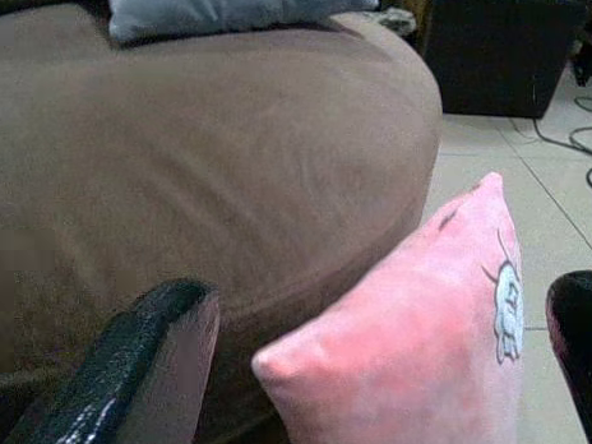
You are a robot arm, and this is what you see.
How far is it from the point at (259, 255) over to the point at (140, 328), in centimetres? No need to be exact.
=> roughly 25 centimetres
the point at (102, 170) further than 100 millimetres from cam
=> yes
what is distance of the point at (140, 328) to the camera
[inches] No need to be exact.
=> That's 3 inches.
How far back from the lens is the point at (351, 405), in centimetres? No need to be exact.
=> It's about 29 centimetres away.
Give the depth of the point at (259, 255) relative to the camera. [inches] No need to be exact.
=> The camera is 13 inches from the point at (259, 255).
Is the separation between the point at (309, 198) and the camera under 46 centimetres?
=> yes
